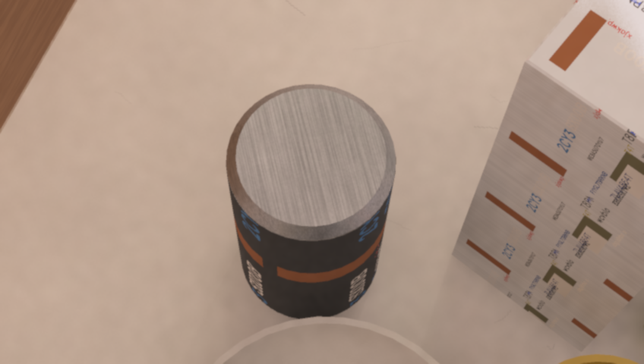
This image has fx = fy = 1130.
> distance from camera to the spot at (x=507, y=222)?
around 472 mm
> Is the spot at (x=566, y=312) nearer the camera than the can at (x=310, y=198), or is it the reverse?
the can at (x=310, y=198)
> Order the spot at (x=266, y=235) and the spot at (x=362, y=6) by distance to the camera: which is closest?
the spot at (x=266, y=235)
> Distance of the spot at (x=260, y=177) from the lens?
around 429 mm
> quick q: the spot at (x=516, y=120) farther from cam than the spot at (x=517, y=67)? (yes/no)
no
